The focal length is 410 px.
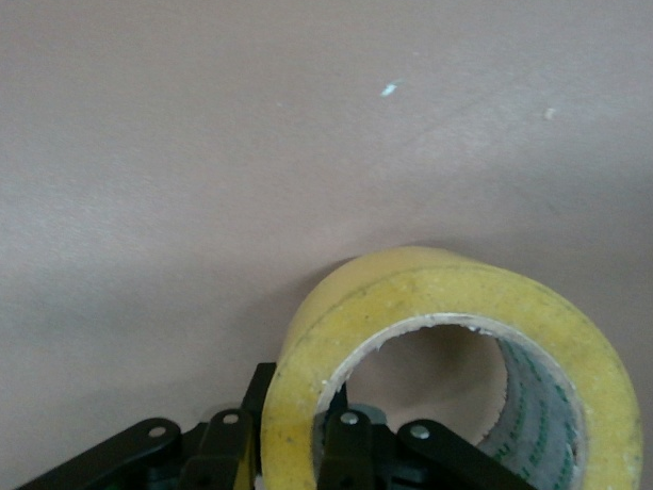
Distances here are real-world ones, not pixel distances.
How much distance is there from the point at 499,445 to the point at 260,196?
14.0 cm

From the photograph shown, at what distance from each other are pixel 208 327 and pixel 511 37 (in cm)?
18.2

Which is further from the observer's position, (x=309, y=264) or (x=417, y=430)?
(x=309, y=264)

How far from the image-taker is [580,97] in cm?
18.0

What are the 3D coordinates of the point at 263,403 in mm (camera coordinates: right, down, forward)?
(-20, 50, 130)

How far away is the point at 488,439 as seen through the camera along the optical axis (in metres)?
0.174

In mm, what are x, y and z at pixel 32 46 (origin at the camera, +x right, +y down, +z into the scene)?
(-122, -82, 170)

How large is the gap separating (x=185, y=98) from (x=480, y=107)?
12.6 centimetres

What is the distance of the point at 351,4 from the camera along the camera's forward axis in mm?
174

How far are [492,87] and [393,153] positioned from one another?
52 mm

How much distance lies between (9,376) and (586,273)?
0.262m

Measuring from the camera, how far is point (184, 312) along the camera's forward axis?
180mm

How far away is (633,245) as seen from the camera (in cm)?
18.6

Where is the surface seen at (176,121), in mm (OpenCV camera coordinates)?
(-64, -52, 174)

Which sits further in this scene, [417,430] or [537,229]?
[537,229]

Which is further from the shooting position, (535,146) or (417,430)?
(535,146)

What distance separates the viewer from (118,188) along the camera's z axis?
17.5cm

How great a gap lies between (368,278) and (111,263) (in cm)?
12.0

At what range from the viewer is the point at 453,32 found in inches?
6.93

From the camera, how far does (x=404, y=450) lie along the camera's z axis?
10.8 cm

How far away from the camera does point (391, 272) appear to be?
11.5 centimetres
